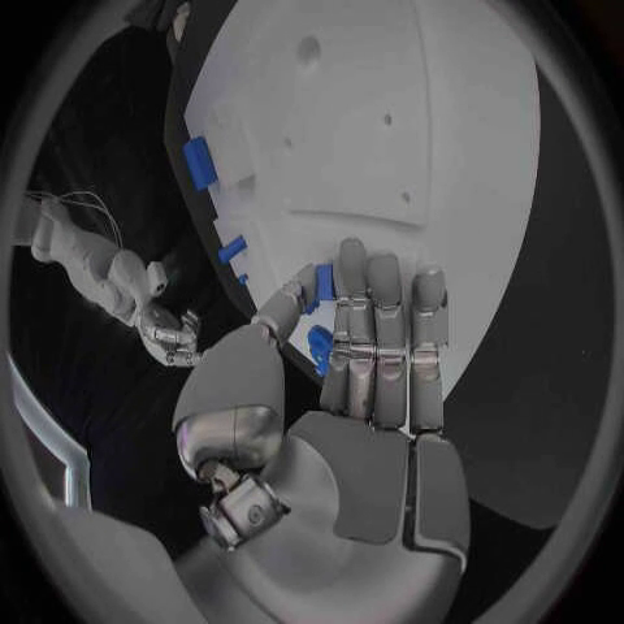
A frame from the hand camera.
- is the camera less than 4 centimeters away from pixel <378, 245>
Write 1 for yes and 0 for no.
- 0
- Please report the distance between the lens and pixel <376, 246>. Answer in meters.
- The camera is separated from pixel <376, 246> by 0.109 meters.
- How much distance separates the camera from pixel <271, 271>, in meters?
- From the viewpoint of this photo, pixel <271, 271> is 0.237 meters away.
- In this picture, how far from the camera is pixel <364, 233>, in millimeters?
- The estimated depth of pixel <364, 233> from the camera is 111 millimeters.
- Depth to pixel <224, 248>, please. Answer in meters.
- The distance between the lens and pixel <224, 248> is 0.207 meters.
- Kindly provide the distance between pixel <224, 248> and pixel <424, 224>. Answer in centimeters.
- Taking depth into account, pixel <224, 248> and pixel <424, 224> are 21.9 centimeters apart.
